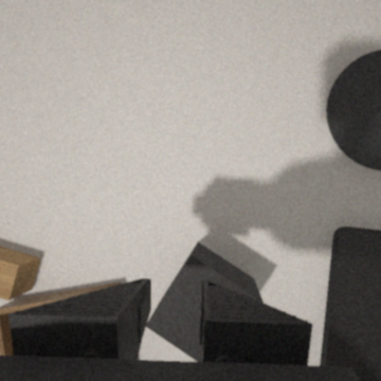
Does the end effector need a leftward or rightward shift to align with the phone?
The lateral correction needed for the phone is to the right.
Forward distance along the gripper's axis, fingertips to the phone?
The phone lies ahead of the gripper tips, along the gripper axis, by 3.8 inches.
